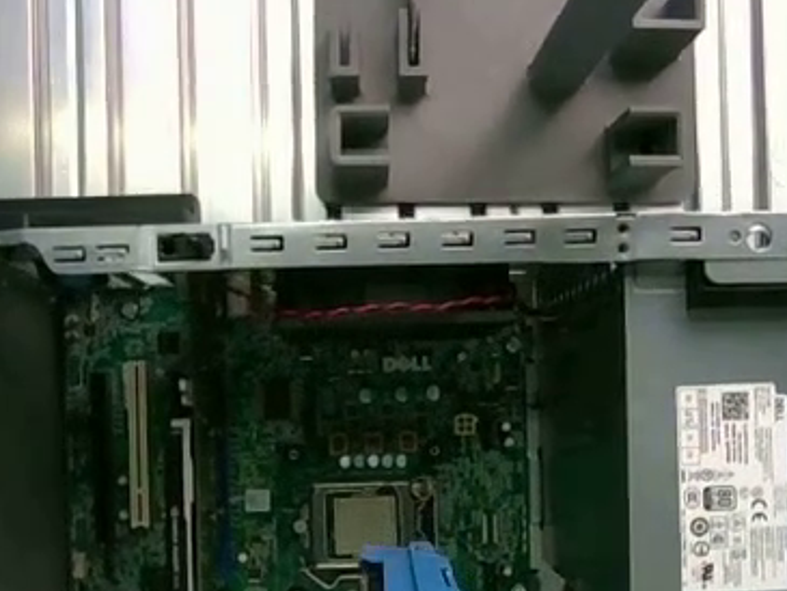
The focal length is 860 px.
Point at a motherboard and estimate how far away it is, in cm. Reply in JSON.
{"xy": [253, 447], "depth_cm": 45.1}
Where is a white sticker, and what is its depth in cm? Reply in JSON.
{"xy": [732, 425], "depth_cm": 31.5}
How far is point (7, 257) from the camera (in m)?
0.32
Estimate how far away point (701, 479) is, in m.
0.32
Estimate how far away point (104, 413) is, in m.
0.45
